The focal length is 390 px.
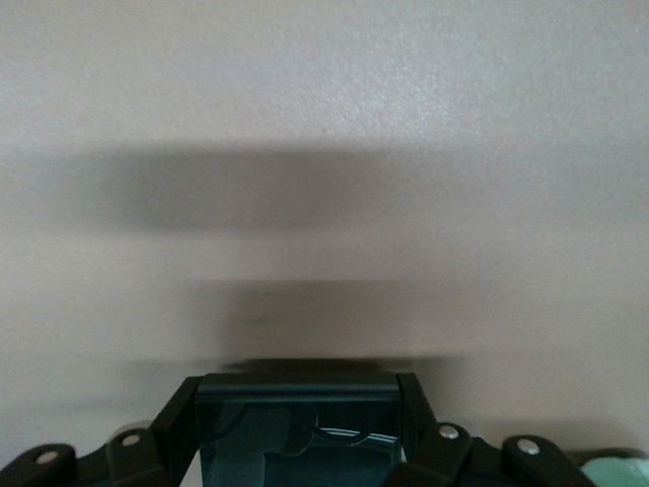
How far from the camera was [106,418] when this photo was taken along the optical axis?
0.522 ft

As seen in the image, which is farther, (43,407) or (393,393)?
(43,407)

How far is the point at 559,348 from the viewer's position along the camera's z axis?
147mm

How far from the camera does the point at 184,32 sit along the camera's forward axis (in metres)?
0.12

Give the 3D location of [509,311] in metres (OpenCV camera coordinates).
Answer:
(0.067, 0.025, 0.143)

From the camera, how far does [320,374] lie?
0.460 ft

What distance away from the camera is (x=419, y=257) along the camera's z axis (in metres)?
0.14

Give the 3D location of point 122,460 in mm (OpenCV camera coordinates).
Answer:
(-52, 54, 98)

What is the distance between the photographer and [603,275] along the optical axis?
0.14 m

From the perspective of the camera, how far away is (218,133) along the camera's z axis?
0.421ft

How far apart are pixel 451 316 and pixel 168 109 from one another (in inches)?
4.77

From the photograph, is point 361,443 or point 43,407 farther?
point 43,407

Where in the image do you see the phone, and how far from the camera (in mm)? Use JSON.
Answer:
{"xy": [299, 431], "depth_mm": 133}

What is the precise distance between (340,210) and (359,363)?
6.2 centimetres

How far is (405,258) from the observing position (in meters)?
0.14

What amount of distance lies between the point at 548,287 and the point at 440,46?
0.299 feet

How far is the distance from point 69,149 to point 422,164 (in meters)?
0.12

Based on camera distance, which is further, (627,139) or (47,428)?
(47,428)
